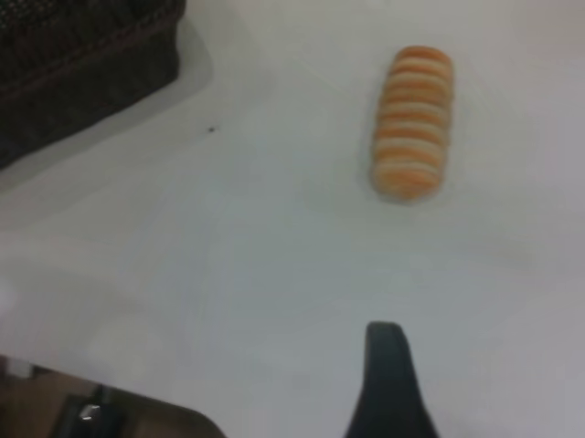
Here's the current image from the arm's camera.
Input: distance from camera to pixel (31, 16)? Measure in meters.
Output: Around 0.542 m.
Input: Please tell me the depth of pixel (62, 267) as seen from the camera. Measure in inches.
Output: Around 19.2 in.
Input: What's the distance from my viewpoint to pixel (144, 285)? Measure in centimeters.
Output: Around 47.5 cm.
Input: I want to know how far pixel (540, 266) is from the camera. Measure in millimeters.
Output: Around 451 mm.
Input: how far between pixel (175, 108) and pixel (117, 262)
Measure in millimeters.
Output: Around 162 mm.
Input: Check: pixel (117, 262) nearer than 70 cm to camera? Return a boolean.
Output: True
